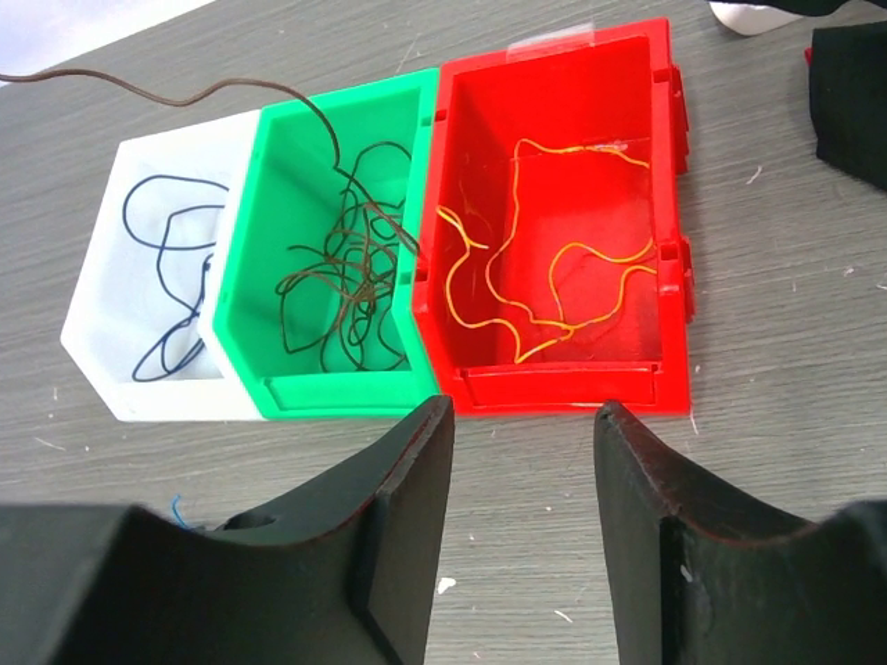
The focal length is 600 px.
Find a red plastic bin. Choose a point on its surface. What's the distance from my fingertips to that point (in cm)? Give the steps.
Where the fingertips would meet: pixel (519, 412), depth ≈ 14.9 cm
Red plastic bin: pixel (581, 93), depth ≈ 31.9 cm
Forward = object depth − fingertip depth = 31.9 − 14.9 = 17.0 cm
Right of the fingertips ≈ 2.9 cm
Down from the fingertips ≈ -14.9 cm
Straight-line distance = √(forward² + right² + down²) = √(17.0² + 2.9² + (-14.9)²) = 22.8 cm
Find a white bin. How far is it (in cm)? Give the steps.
Position in the image: (125, 312)
Edge pixels: (159, 134), (160, 420)
Apparent size = √((160 − 159)² + (420 − 134)²) = 286 px
Physical size ≈ 18.4 cm
Distance = focal length × physical size / apparent size = 600 × 18.4 / 286 = 38.6 cm
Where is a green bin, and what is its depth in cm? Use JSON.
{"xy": [377, 111], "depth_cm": 34.2}
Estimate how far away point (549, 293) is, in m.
0.339
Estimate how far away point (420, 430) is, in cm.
11.7
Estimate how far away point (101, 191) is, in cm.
52.5
